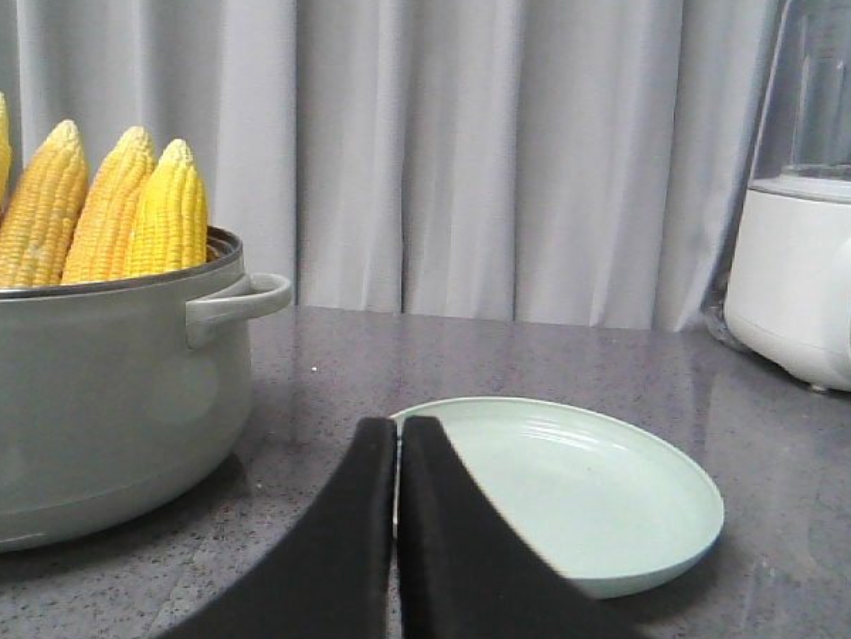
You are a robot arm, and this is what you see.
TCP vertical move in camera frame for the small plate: Down.
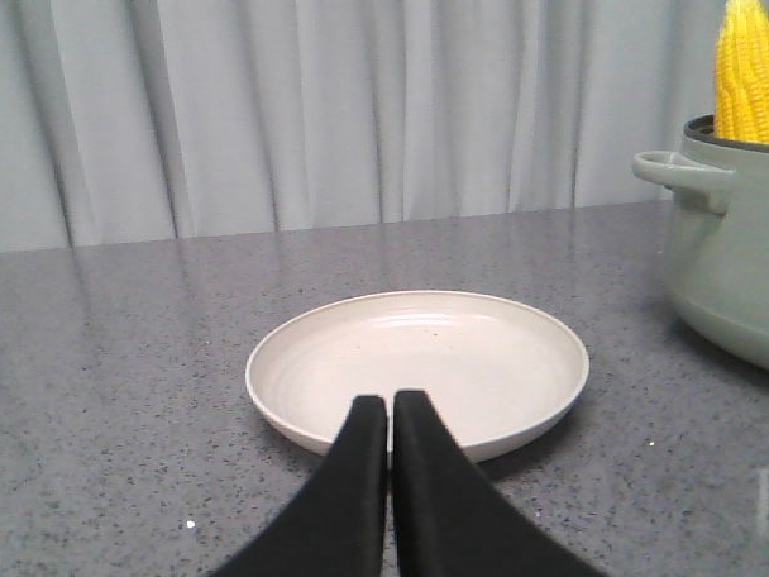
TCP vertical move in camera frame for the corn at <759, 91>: Up.
